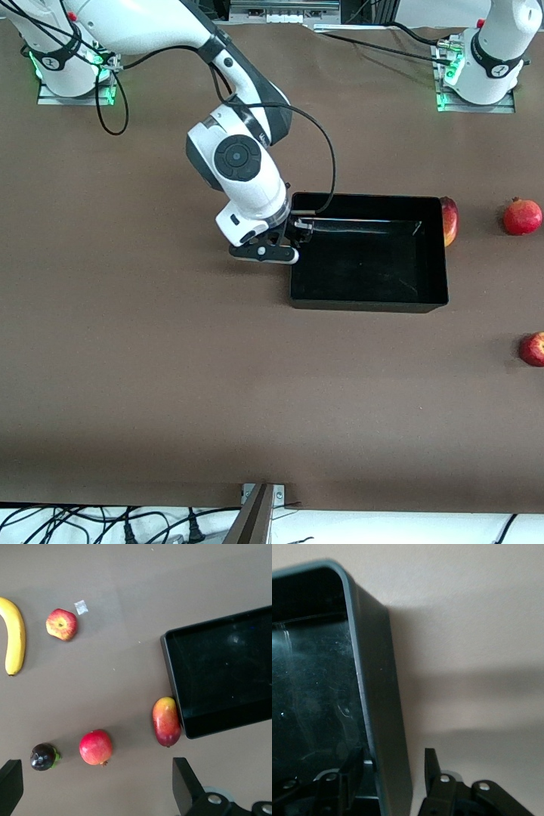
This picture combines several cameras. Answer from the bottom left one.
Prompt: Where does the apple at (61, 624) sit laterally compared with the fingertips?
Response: 11.0 cm left.

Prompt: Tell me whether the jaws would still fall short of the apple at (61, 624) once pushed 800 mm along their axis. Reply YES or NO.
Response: NO.

